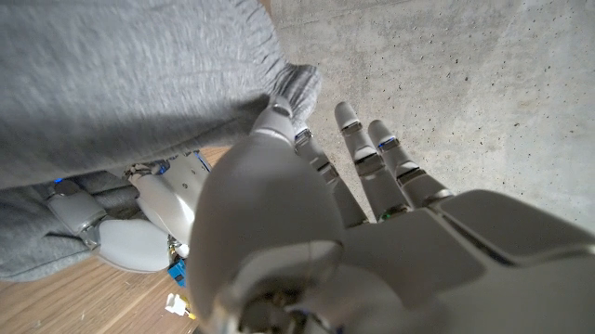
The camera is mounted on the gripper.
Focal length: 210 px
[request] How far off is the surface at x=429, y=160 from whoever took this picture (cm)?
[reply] About 70.9 centimeters
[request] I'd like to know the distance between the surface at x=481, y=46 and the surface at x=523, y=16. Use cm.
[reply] About 10.8 centimeters
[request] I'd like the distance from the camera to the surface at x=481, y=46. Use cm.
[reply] About 60.1 centimeters
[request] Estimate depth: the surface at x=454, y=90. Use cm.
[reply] About 64.2 centimeters
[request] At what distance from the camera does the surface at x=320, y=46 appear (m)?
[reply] About 0.687 meters
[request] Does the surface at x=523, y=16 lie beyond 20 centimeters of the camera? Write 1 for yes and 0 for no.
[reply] 1
